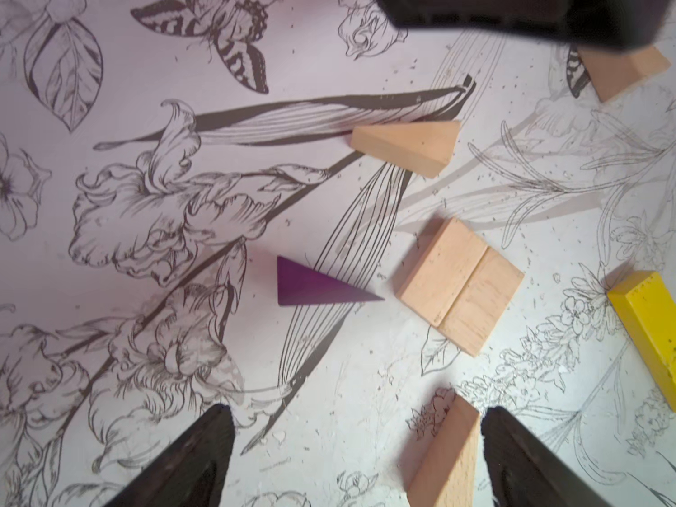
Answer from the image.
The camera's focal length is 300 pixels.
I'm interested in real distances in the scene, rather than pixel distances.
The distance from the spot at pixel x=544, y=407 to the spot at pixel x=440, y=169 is 16.4 cm.
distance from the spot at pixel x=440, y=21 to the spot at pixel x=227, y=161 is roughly 14.8 cm
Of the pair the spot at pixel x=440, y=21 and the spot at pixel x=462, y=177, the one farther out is the spot at pixel x=462, y=177.
